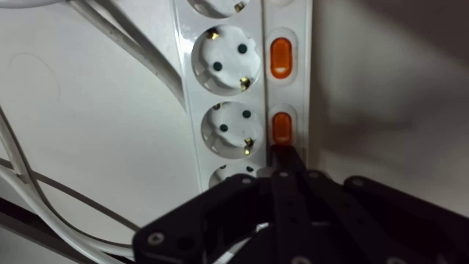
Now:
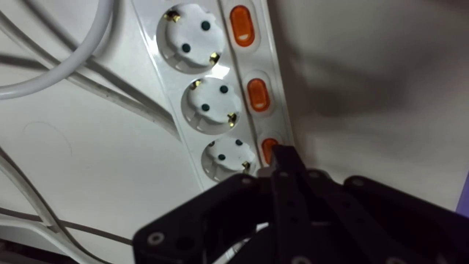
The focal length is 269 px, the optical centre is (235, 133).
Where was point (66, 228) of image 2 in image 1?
[37, 180]
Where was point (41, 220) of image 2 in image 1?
[12, 166]
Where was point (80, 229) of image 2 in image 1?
[53, 185]
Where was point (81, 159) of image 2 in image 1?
[69, 106]
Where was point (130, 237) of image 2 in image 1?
[105, 205]
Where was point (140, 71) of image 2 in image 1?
[153, 15]
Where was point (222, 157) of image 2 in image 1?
[226, 126]
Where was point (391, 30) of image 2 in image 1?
[439, 20]
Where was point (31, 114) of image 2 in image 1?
[23, 44]
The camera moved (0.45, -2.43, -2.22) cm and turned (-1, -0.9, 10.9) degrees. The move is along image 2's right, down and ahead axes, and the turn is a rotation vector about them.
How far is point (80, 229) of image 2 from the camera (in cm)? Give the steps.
Same point in image 1: (53, 185)
Lens distortion: small
Without the rotation = (53, 185) rotated by (1, 0.9, -10.9) degrees = (72, 212)
Disparity in y = 212 − 229 = -17 px
Pixels from centre = 212 − 133 = 79 px
Depth = (focal length × move down − pixels from centre × move ahead) / disparity = (269 × (-2.43) − 79 × (-2.22)) / (-17) = (-653.67 − (-175.38)) / (-17) = -478.29 / (-17) = 28.1 cm
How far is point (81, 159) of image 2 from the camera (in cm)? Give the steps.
Same point in image 1: (69, 106)
Lens distortion: small
Without the rotation = (69, 106) rotated by (1, 0.9, -10.9) degrees = (72, 133)
Disparity in y = 133 − 159 = -26 px
Pixels from centre = 133 − 133 = 0 px
Depth = (focal length × move down − pixels from centre × move ahead) / disparity = (269 × (-2.43) − 0 × (-2.22)) / (-26) = (-653.67 − 0) / (-26) = -653.67 / (-26) = 25.1 cm
